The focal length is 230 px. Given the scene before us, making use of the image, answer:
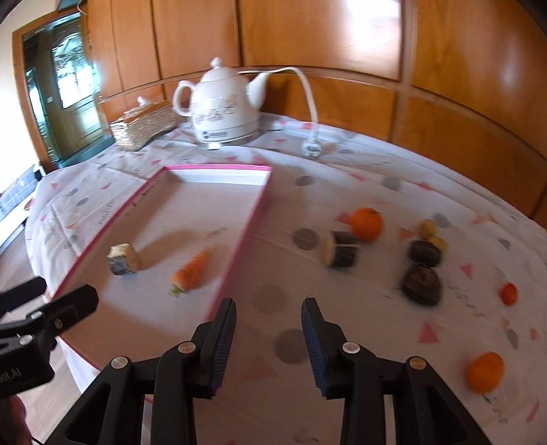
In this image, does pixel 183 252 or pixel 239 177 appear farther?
pixel 239 177

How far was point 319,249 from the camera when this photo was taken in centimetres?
24.0

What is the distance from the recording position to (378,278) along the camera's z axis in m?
0.211

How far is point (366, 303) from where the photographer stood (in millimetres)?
190

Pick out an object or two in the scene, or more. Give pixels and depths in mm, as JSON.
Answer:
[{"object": "pink tray", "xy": [252, 215], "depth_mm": 240}, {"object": "carrot", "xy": [192, 271], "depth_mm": 202}, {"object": "tablecloth", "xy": [366, 318], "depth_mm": 178}, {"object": "wood block", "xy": [123, 258], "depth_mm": 193}]

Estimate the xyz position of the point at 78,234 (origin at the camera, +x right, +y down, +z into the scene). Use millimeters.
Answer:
(-319, 11, 274)

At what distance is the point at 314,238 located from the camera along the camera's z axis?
0.251 m

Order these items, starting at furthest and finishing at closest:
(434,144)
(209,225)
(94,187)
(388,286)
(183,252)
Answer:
(94,187) > (434,144) > (209,225) > (183,252) > (388,286)

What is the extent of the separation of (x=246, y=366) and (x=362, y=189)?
0.908ft

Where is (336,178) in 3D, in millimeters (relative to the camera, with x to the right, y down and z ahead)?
(96, -68, 335)

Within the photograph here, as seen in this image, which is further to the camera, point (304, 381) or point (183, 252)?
point (183, 252)

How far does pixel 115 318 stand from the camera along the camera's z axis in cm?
17.2

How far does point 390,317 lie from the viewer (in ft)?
0.583

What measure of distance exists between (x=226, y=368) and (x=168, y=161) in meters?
0.416

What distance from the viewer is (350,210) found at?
0.290 m

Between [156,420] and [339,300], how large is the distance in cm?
18.2

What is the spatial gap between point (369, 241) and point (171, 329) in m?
0.222

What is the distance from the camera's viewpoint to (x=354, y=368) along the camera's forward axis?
61 millimetres
